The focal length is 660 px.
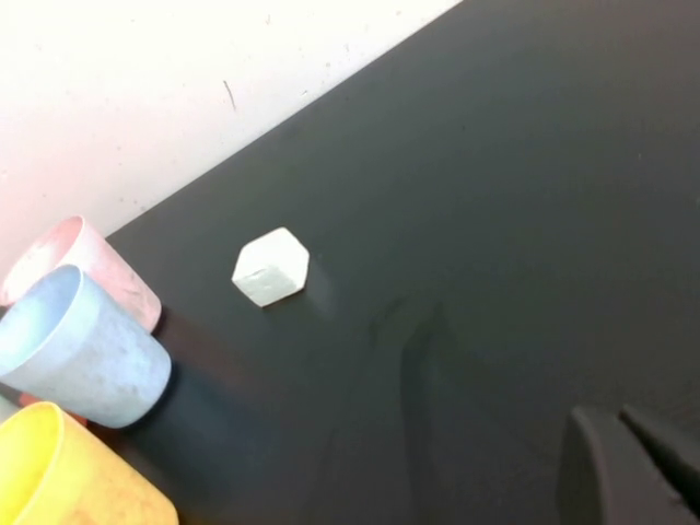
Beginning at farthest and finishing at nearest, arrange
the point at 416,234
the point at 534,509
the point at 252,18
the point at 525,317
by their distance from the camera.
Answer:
the point at 252,18 > the point at 416,234 > the point at 525,317 > the point at 534,509

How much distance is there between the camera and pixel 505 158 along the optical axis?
367 millimetres

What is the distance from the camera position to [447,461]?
26.2cm

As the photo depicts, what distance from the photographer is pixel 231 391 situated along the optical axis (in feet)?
1.219

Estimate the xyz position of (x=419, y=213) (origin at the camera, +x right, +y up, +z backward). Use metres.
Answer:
(0.045, 0.032, -0.379)

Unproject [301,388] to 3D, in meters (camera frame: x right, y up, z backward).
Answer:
(-0.020, -0.061, -0.339)

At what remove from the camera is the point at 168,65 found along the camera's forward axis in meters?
0.548

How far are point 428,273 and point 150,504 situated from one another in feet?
0.575

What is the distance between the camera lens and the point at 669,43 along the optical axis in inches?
13.72

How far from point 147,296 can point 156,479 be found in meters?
0.151

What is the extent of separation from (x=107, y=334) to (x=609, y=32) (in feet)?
1.102

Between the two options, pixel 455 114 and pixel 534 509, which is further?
pixel 455 114

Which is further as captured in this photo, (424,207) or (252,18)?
(252,18)

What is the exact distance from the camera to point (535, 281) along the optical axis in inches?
11.67

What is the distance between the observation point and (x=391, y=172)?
16.76 inches

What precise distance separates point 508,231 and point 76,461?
0.736 feet

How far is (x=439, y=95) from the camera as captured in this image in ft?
1.489

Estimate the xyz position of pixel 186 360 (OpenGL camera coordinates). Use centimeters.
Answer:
(-9.8, -5.7, -41.9)

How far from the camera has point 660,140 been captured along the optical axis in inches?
12.15

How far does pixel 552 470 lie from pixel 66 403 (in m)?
0.265

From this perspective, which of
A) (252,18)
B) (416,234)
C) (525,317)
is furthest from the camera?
(252,18)

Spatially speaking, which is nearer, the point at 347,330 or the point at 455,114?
the point at 347,330

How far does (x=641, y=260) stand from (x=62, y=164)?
50.1 centimetres
